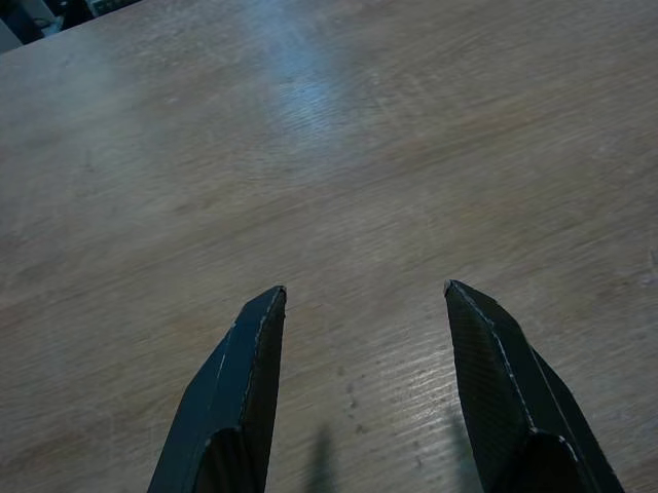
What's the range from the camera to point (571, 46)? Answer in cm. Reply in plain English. About 27.2 cm from the camera.
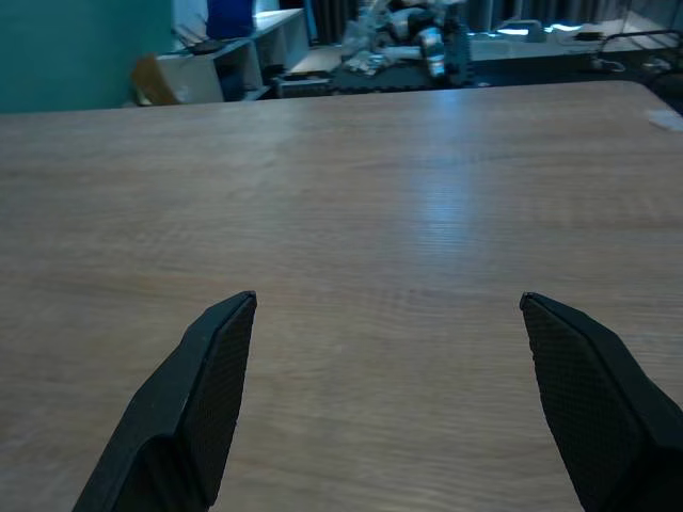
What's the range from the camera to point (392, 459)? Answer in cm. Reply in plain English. About 19.0 cm from the camera.
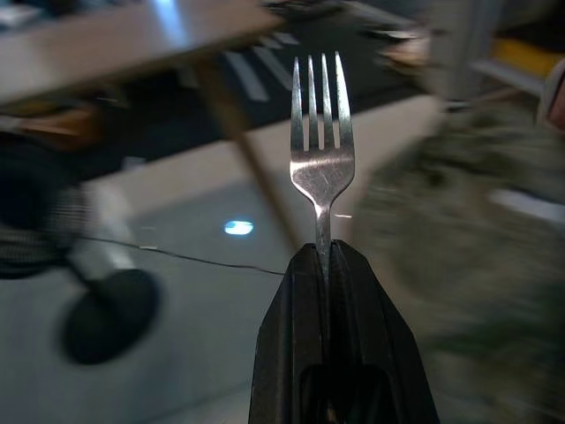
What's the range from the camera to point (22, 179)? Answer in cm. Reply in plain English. About 84.9 cm from the camera.
